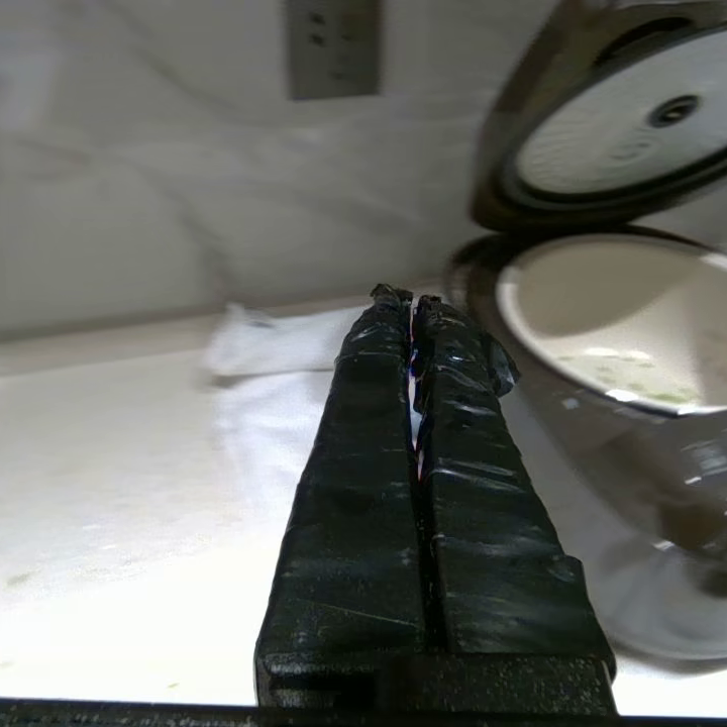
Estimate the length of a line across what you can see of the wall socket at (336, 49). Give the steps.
Real size ≈ 8.4 cm
Opposite edges: (288, 49), (380, 49)
Size in pixels = 380 - 288 = 92 px
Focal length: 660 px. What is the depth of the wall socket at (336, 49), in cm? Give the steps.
Depth = focal length × real size / size in pixels = 660 × 8.4 / 92 = 60.3 cm
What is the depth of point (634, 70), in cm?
38.1
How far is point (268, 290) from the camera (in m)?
0.739
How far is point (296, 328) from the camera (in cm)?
69.5
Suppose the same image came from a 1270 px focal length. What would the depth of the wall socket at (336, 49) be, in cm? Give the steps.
Depth = focal length × real size / size in pixels = 1270 × 8.4 / 92 = 116.0 cm
